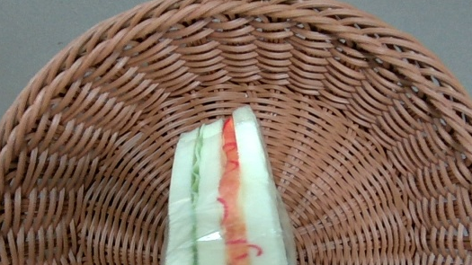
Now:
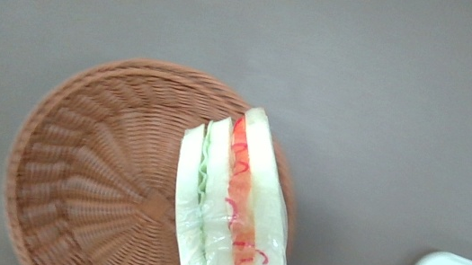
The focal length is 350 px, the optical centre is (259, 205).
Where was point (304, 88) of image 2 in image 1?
out of view
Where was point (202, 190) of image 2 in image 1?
moved
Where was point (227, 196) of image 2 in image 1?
moved
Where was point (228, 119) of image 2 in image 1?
moved
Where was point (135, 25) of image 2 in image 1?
out of view
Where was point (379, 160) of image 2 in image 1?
out of view
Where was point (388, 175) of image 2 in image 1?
out of view
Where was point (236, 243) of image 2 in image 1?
moved
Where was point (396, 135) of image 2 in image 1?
out of view
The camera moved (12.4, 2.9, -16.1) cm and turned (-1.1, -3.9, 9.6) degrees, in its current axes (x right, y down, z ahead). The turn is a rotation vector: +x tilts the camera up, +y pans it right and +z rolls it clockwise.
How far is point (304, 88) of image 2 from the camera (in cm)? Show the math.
Match in image 1: out of view, so can't triangulate
Estimated depth ≈ 37.4 cm
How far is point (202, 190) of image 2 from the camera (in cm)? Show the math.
Match in image 1: it moved, so can't triangulate
Estimated depth ≈ 15.7 cm
